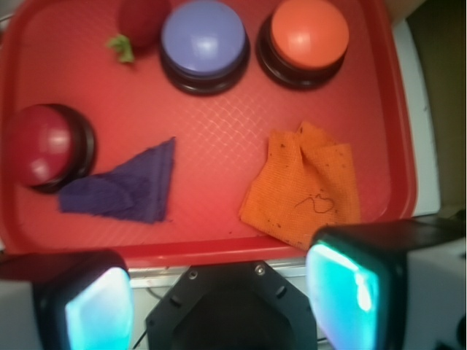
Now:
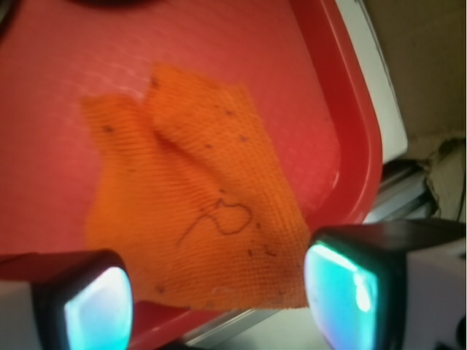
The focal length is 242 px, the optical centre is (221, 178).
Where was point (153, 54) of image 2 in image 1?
[303, 116]
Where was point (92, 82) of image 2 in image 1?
[271, 121]
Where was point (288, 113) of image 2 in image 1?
[364, 164]
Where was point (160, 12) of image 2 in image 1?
[312, 96]
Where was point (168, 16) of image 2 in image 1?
[316, 99]
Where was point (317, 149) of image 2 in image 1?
[376, 189]
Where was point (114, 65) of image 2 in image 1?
[283, 116]
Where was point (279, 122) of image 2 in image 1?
[358, 168]
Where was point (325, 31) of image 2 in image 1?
[397, 126]
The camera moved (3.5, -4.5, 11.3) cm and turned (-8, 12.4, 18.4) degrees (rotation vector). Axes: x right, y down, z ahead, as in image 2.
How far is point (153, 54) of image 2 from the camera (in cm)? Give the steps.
Same point in image 1: (303, 116)
Lens distortion: small
With the camera's turn undone = (303, 116) rotated by (8, -12.4, -18.4) degrees = (222, 67)
Parallax in x = 222 - 153 = 69 px
Pixels from centre = 222 - 221 = 1 px
Depth = (focal length * move right - pixels from centre * move ahead) / parallax = (242 * 3.5 - 1 * 11.3) / 69 = (847 - 11.3) / 69 = 835.7 / 69 = 12.1 cm
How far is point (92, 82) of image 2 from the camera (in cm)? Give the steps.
Same point in image 1: (271, 121)
Lens distortion: too large to triangulate
Estimated depth ~ 10.9 cm
